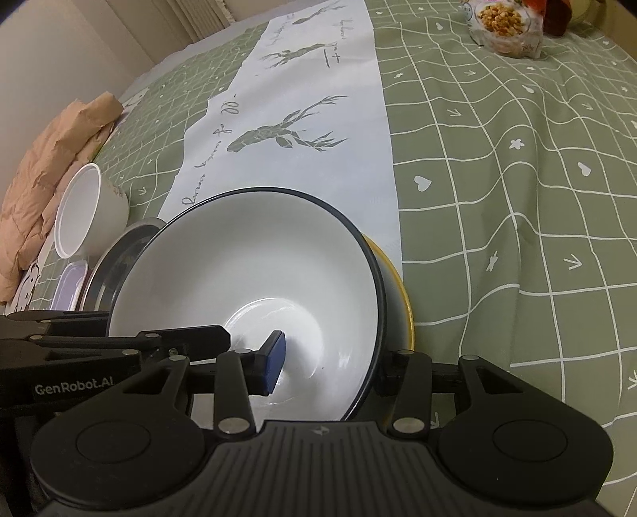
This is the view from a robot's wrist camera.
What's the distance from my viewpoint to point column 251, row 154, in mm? 334 millimetres.
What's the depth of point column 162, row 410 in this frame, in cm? 5.5 centimetres.
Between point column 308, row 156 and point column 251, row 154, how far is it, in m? 0.082 metres.
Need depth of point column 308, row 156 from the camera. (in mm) 297 millimetres.
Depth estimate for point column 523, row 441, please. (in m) 0.043 metres.
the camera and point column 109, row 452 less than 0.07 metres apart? Yes.
